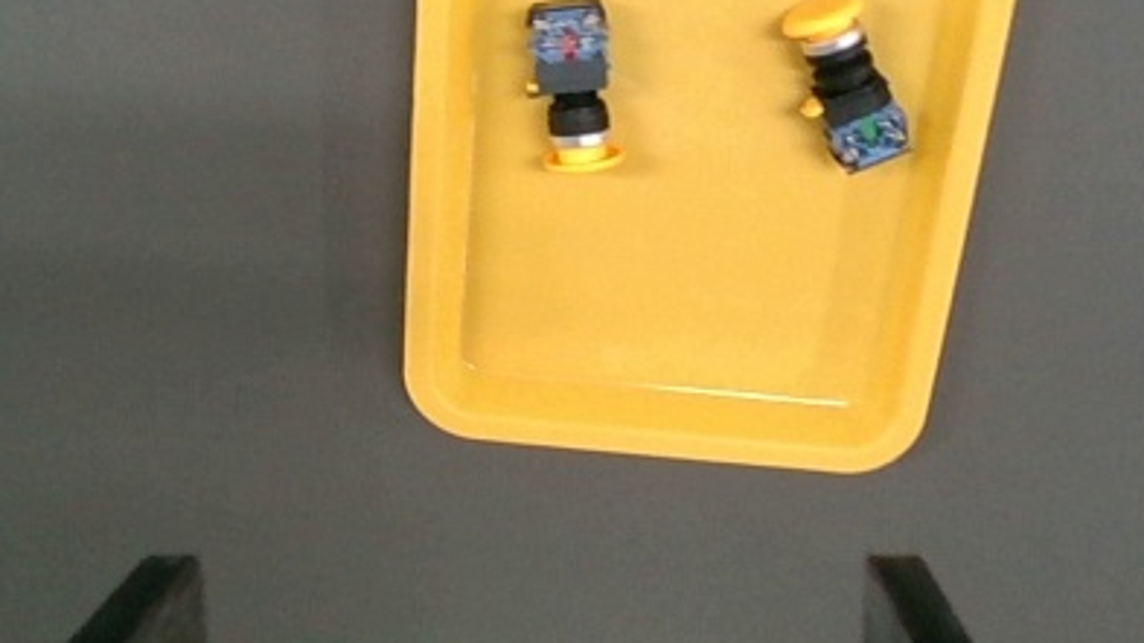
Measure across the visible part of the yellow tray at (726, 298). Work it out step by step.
Real span: about 26.2 cm
Opposite edges: (418, 85), (983, 142)
Span in pixels = sqrt((983 - 418)^2 + (142 - 85)^2) = 568 px
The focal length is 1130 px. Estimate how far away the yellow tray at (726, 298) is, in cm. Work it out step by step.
Distance = focal length * real span / span in pixels = 1130 * 26.2 / 568 = 52.1 cm
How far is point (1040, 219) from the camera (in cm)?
56.2
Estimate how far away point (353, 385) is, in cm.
60.4
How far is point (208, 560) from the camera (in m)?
0.643
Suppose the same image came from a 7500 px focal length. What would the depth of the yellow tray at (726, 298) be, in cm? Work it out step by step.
Distance = focal length * real span / span in pixels = 7500 * 26.2 / 568 = 346.0 cm
